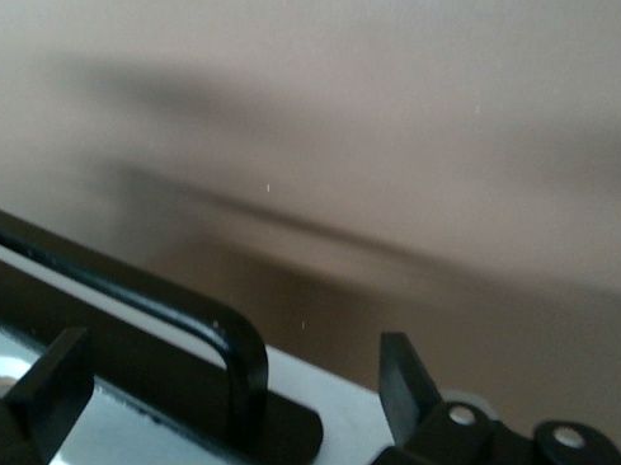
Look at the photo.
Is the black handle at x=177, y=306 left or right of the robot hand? left
